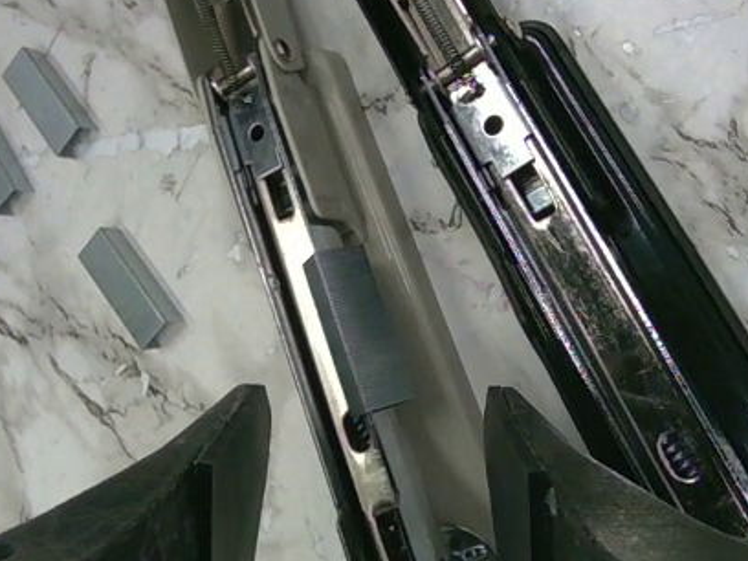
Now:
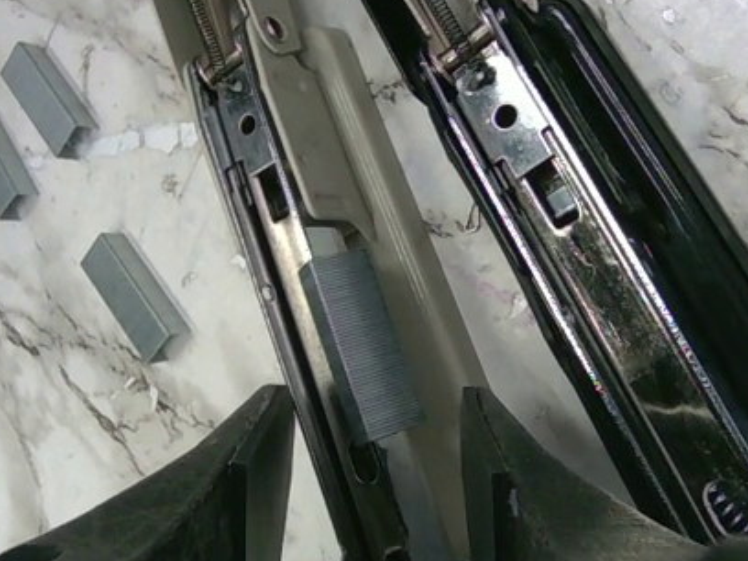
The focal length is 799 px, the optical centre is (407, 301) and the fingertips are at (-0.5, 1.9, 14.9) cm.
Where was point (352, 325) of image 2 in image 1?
[351, 311]
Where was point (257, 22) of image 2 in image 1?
[269, 42]
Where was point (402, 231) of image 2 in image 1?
[390, 231]
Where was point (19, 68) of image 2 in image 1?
[21, 72]
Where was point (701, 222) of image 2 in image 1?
[655, 221]
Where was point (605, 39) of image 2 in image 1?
[575, 65]
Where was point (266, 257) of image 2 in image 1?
[270, 251]
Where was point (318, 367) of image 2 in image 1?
[317, 349]
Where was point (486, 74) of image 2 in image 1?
[477, 89]
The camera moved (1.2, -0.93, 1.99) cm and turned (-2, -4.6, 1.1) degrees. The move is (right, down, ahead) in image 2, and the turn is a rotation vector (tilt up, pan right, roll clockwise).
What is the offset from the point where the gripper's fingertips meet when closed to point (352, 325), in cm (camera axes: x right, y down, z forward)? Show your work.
In image 1: (351, 311)
Lens distortion: small
With the camera's turn undone = (351, 311) rotated by (2, 4.6, -1.1) degrees = (415, 284)
Shift in x = 415 - 352 = 63 px
Pixels from centre = 415 - 407 = 8 px
Depth = (focal length × move right - pixels from centre × move ahead) / shift = (799 × 1.2 - 8 × 1.99) / 63 = (958.8 - 15.92) / 63 = 942.88 / 63 = 15.0 cm
Right of the camera = (x - centre x) × depth / focal length = (352 - 407) × 15.0 / 799 = -1.0 cm
Down from the camera = (y - centre y) × depth / focal length = (325 - 301) × 15.0 / 799 = 0.5 cm
From the fingertips = (right, down, depth) - fingertips = (-1.0, 0.5, 15.0) - (-0.5, 1.9, 14.9) = (-0.5, -1.4, 0.1) cm
Between the fingers? maybe
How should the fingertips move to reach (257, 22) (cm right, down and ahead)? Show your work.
In image 1: (269, 42)
Lens distortion: small
With the camera's turn undone = (269, 42) rotated by (2, 4.6, -1.1) degrees = (328, 16)
Shift in x = 328 - 257 = 71 px
Pixels from centre = 328 - 407 = -79 px
Depth = (focal length × move right - pixels from centre × move ahead) / shift = (799 × 1.2 - (-79) × 1.99) / 71 = (958.8 - (-157.21)) / 71 = 1116.01 / 71 = 15.7 cm
Right of the camera = (x - centre x) × depth / focal length = (257 - 407) × 15.7 / 799 = -2.9 cm
Down from the camera = (y - centre y) × depth / focal length = (22 - 301) × 15.7 / 799 = -5.5 cm
From the fingertips = (right, down, depth) - fingertips = (-2.9, -5.5, 15.7) - (-0.5, 1.9, 14.9) = (-2.4, -7.4, 0.8) cm
Between the fingers? no
